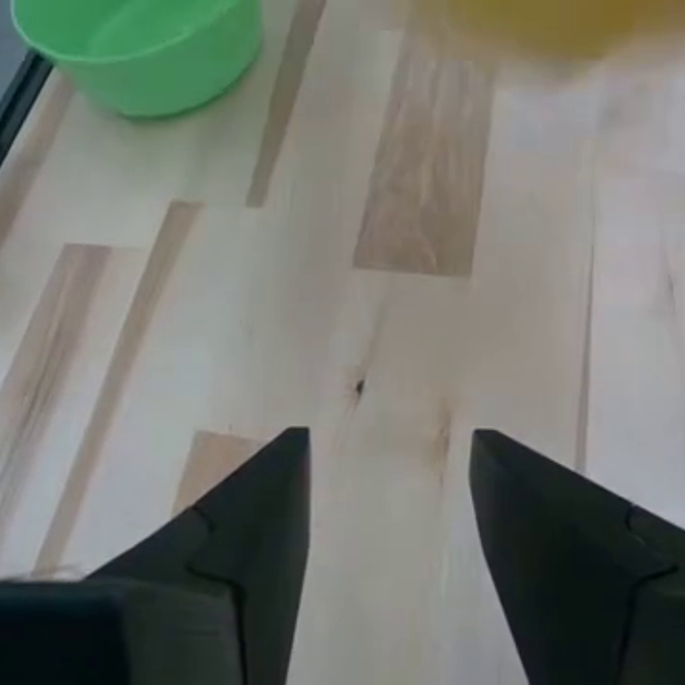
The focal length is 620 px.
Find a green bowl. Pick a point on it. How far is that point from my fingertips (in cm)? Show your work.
Where the fingertips would meet: pixel (393, 455), depth ≈ 10.9 cm
Green bowl: pixel (153, 54), depth ≈ 25.7 cm
Ahead = object depth - fingertip depth = 25.7 - 10.9 = 14.8 cm
Right of the fingertips ≈ -8.5 cm
Down from the fingertips ≈ -14.1 cm
Distance = sqrt(ahead^2 + right^2 + down^2) = sqrt(14.8^2 + (-8.5)^2 + (-14.1)^2) = 22.1 cm
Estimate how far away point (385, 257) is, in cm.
24.6
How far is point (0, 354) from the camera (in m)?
0.26
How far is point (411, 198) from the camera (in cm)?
25.7
